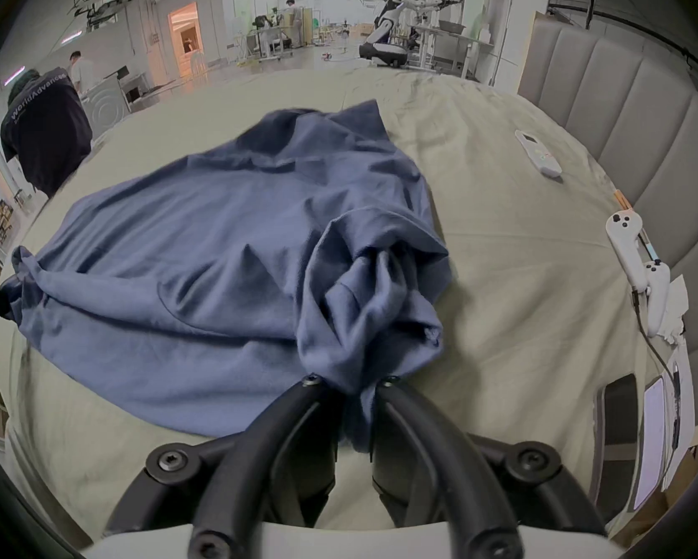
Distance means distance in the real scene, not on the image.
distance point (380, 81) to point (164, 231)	59 centimetres.
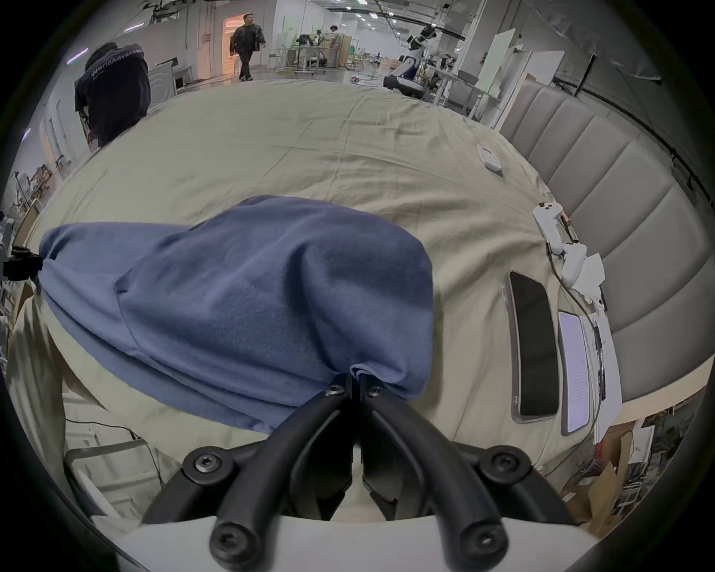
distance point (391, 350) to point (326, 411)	5 centimetres.
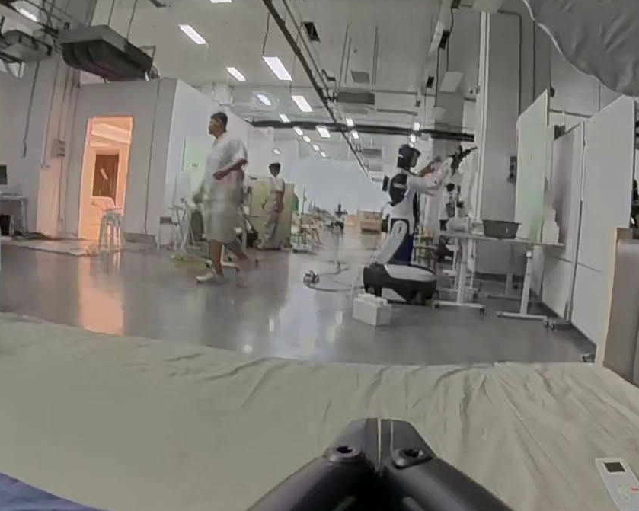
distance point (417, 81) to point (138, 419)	769 centimetres.
